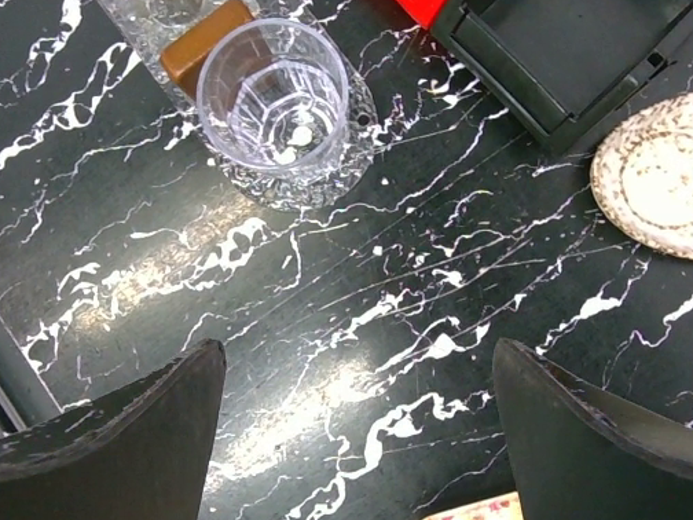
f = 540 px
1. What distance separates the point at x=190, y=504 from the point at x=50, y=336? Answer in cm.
Approx. 33.7 centimetres.
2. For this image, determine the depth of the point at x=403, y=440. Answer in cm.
Approx. 36.8 centimetres.
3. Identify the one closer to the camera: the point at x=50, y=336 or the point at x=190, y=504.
The point at x=190, y=504.
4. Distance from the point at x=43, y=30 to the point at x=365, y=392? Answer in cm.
Approx. 36.0 centimetres.
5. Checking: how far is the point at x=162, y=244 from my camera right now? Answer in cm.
Approx. 39.6 centimetres.
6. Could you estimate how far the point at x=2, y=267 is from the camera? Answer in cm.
Approx. 40.8 centimetres.
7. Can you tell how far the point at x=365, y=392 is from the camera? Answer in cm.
Approx. 37.3 centimetres.
